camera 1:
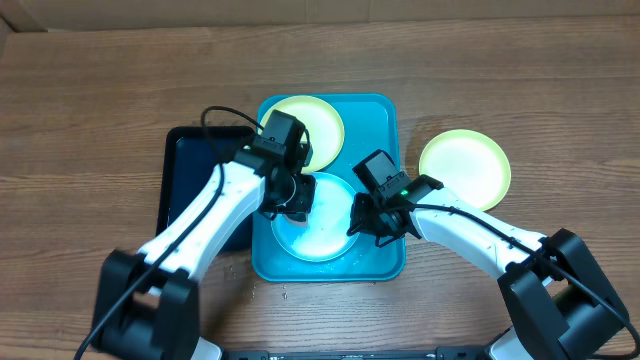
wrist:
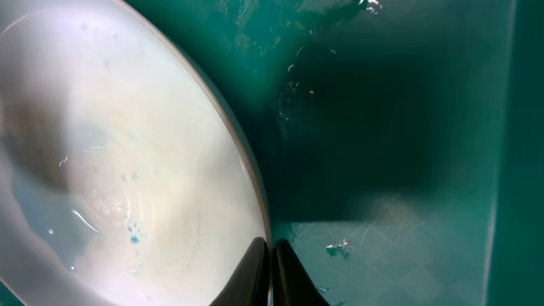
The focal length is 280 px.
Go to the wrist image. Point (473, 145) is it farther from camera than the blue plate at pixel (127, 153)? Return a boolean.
false
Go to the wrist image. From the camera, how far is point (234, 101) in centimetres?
Looks like 10.5 centimeters.
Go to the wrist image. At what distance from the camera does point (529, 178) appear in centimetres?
About 8.3 centimeters from the camera.
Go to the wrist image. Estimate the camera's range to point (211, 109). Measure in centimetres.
Around 10.4 centimeters.
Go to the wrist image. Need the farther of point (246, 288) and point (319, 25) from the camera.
Point (319, 25), it's more distant.
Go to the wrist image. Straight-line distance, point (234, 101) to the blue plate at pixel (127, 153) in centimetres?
Best guess: 5.7 centimeters.
